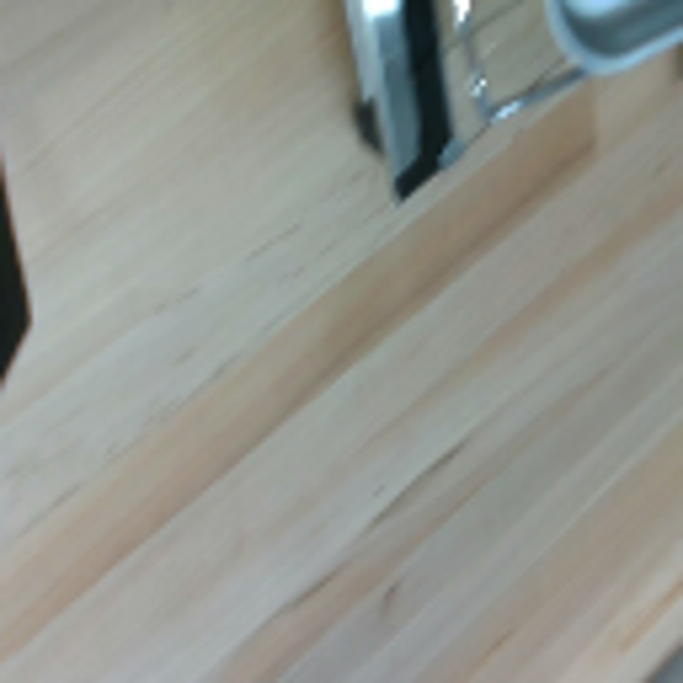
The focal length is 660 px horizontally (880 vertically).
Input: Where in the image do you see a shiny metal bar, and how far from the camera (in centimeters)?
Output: (402, 82), 23 cm
